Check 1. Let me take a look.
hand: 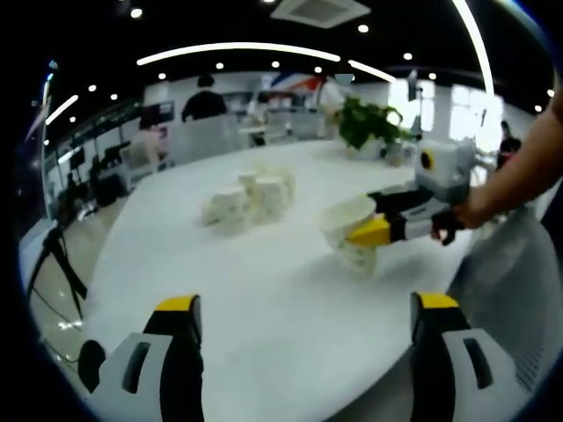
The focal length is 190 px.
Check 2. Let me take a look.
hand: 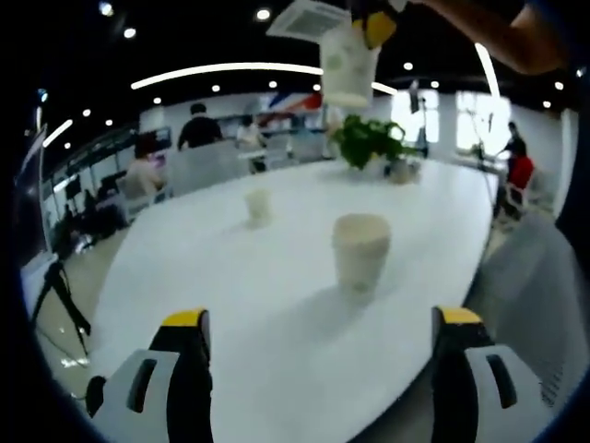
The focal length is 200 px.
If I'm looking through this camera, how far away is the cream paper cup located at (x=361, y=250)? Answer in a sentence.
The distance between the lens and the cream paper cup located at (x=361, y=250) is 20.8 cm.

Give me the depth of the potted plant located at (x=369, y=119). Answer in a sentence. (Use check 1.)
Relative to the camera, the potted plant located at (x=369, y=119) sits at a depth of 66.9 cm.

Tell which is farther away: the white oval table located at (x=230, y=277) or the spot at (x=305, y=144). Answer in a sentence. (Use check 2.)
Between the white oval table located at (x=230, y=277) and the spot at (x=305, y=144), the more distant from the lens is the spot at (x=305, y=144).

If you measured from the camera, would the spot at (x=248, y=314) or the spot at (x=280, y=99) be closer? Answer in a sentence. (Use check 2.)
Depth-wise, of the spot at (x=248, y=314) and the spot at (x=280, y=99), the nearer is the spot at (x=248, y=314).

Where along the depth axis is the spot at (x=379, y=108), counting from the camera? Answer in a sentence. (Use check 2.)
From the lens, the spot at (x=379, y=108) is about 510.2 cm away.

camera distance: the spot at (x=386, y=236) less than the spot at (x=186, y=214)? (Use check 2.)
yes

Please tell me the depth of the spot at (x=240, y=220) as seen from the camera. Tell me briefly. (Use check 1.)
The spot at (x=240, y=220) is at a depth of 32.1 cm.

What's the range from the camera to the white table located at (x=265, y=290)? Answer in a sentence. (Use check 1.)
The camera is separated from the white table located at (x=265, y=290) by 22.8 cm.

